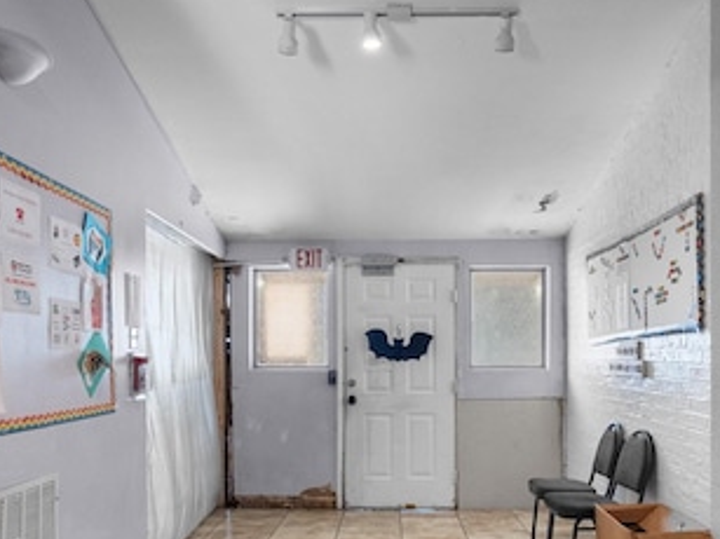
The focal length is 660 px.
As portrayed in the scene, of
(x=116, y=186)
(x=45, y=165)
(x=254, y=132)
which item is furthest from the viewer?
(x=254, y=132)

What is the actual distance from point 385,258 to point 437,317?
0.61m

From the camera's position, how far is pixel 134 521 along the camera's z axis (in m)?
3.24

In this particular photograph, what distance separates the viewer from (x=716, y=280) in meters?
2.67

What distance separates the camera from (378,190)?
14.7 feet

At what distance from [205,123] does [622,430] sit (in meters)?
2.91

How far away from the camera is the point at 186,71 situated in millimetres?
3400

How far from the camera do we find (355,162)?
4130mm

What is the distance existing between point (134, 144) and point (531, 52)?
198cm

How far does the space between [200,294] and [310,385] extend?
1.09 meters

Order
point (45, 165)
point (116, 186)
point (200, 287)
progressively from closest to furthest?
1. point (45, 165)
2. point (116, 186)
3. point (200, 287)

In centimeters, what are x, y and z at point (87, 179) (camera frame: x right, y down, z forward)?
(-115, -36, 295)

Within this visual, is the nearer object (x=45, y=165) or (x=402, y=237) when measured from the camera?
(x=45, y=165)

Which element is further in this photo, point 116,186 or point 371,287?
point 371,287

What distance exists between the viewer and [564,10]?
2.92 m

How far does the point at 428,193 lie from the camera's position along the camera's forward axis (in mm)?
4495

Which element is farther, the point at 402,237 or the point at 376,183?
the point at 402,237

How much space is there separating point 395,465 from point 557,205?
7.53 ft

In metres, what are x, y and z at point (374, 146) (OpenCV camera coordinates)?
(0.10, -0.70, 3.96)

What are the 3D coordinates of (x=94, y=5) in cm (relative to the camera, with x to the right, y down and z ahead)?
(-112, -110, 305)

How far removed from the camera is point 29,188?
248cm

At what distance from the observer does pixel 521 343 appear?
17.1 ft

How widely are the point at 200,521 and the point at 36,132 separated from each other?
9.79ft
